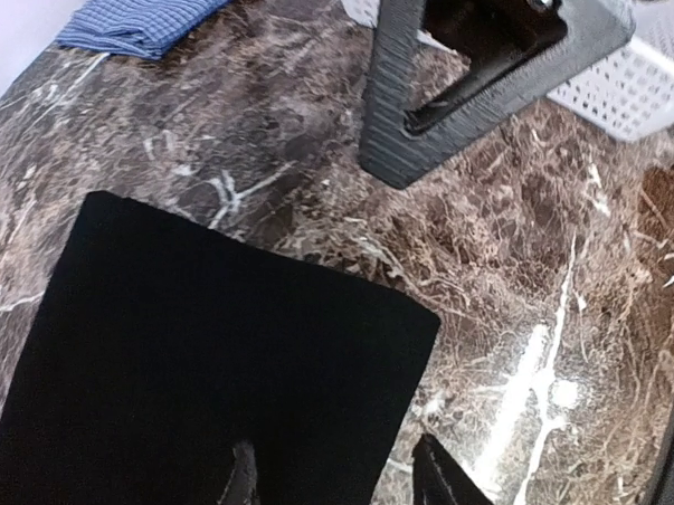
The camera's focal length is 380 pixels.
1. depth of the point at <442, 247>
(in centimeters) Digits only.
22.2
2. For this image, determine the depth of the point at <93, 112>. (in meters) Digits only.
0.277
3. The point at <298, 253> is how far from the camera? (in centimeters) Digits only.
22.3
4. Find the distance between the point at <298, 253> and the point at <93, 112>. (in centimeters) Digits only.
23.6
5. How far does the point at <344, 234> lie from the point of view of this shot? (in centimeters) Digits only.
22.7
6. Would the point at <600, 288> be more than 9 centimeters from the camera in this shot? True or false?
true
